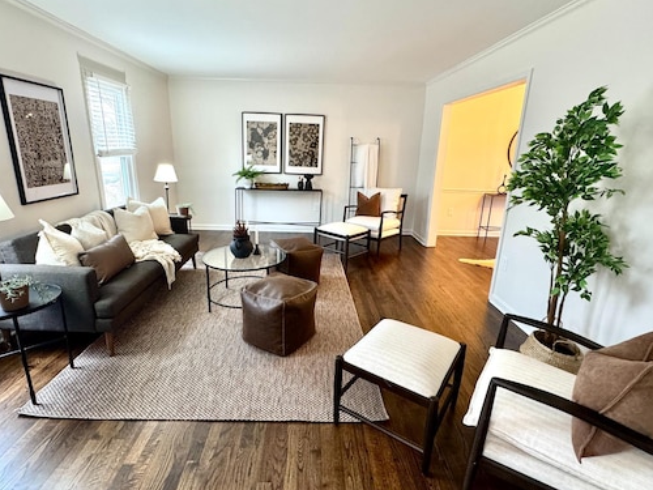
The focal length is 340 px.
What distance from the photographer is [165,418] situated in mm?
1813

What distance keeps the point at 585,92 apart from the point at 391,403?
2407 mm

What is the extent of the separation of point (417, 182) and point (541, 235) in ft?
12.5

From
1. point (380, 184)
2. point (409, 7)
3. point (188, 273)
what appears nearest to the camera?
point (409, 7)

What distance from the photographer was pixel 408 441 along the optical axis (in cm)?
166

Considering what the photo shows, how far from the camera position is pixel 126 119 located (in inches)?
156

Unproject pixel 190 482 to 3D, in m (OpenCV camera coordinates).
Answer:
(-0.62, 1.06, 1.50)

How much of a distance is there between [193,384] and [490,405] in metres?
1.65

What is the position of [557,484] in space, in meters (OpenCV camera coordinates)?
(0.83, 0.87, 1.29)

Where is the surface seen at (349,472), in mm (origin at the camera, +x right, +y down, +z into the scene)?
(99, 1056, 1598)

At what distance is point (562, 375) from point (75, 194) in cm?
393

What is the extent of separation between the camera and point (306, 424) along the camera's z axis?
1.85m

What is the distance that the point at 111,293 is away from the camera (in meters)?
2.27

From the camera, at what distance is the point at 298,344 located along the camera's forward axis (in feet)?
8.21

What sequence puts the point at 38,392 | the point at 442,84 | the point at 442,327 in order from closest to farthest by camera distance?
1. the point at 38,392
2. the point at 442,327
3. the point at 442,84

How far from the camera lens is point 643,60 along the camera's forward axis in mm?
1965

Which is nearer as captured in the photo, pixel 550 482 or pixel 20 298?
pixel 550 482

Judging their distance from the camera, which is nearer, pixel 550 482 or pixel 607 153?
pixel 550 482

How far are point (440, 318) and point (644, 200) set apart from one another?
5.35 feet

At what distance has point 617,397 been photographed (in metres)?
1.17

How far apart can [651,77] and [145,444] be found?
10.8 feet

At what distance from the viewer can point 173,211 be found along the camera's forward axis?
537 centimetres
